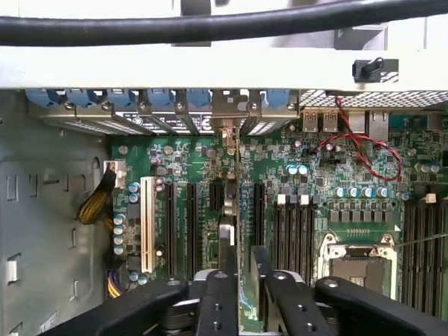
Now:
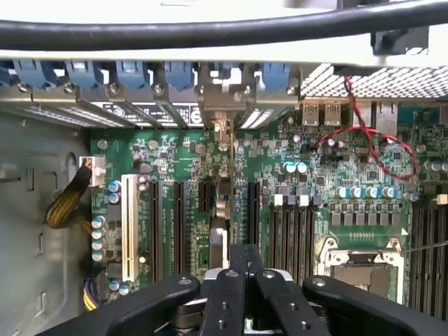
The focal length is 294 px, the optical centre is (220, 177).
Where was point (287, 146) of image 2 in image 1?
[289, 151]
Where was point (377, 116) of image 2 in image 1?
[369, 123]
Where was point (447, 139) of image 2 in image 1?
[436, 143]
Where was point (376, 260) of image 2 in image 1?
[371, 254]
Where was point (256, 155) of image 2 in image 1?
[261, 159]
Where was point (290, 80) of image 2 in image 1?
[290, 98]
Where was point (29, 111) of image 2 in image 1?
[68, 123]
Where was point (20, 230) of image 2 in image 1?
[58, 225]
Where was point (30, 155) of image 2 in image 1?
[66, 161]
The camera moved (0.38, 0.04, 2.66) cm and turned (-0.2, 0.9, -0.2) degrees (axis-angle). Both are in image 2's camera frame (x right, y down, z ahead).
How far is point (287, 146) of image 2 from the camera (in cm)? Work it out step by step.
In image 1: (289, 151)
Lens distortion: small
Corrected for the turn = (289, 151) rotated by (0.2, -0.9, 0.2) degrees = (284, 150)
Shift in y = 150 - 146 = 4 px, too small to triangulate
Depth ≈ 24.7 cm
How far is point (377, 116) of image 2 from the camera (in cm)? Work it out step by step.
In image 1: (369, 123)
Lens distortion: small
Corrected for the turn = (369, 123) rotated by (0.2, -0.9, 0.2) degrees = (364, 123)
Shift in x = 364 - 377 = -13 px
Pixels from centre = 364 - 220 = 144 px
Depth = (focal length · move right - pixels from centre · move ahead) / shift = (294 · 0.38 - 144 · 2.66) / (-13) = (111.72 - 383.04) / (-13) = -271.32 / (-13) = 20.9 cm
